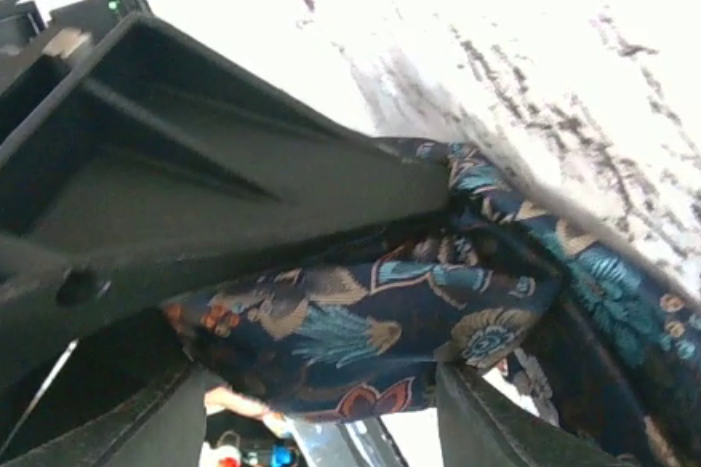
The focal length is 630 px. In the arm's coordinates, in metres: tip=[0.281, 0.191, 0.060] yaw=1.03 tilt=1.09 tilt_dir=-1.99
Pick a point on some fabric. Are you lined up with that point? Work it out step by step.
Fabric: at (338, 339)
Spot straight below the gripper: (486, 290)
Offset right in the picture ≈ 0.007 m, after correcting for the viewing angle (in raw pixels, the point is left of the landing spot)
Offset up in the picture ≈ 0.024 m, after correcting for the viewing angle (in raw pixels, the point is below the landing spot)
Picture right, in the arm's axes = (cos(yaw), sin(yaw)) = (cos(1.03), sin(1.03)) = (0.515, 0.857)
Picture up, in the arm's axes = (-sin(yaw), cos(yaw)) = (-0.857, 0.515)
Move = offset right × picture right + offset up × picture up = 0.007 × (0.515, 0.857) + 0.024 × (-0.857, 0.515) = (-0.017, 0.018) m
Target = tip + move = (0.281, 0.191) + (-0.017, 0.018) = (0.264, 0.209) m
Length of the move = √((-0.017)² + 0.018²) = 0.025 m
Lined up (within 0.02 m)? 0.025 ≥ 0.02, so no
